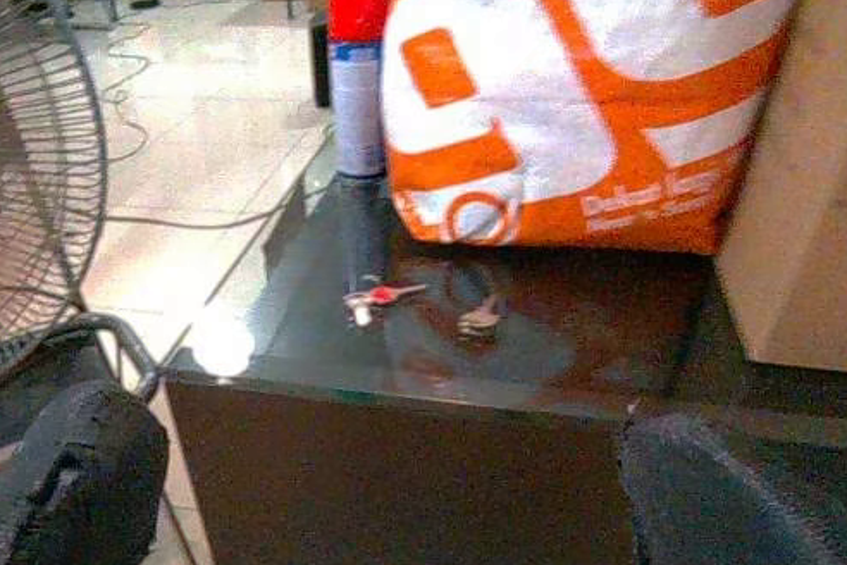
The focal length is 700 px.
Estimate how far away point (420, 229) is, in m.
0.672
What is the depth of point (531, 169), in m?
0.592
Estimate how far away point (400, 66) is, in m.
0.616
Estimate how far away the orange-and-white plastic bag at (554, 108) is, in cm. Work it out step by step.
Real size ≈ 30.7 cm
Edges: (384, 108), (760, 108)
Apparent size = 760 − 384 = 376 px
Distance = focal length × real size ÷ apparent size = 700 × 30.7 ÷ 376 = 57.2 cm
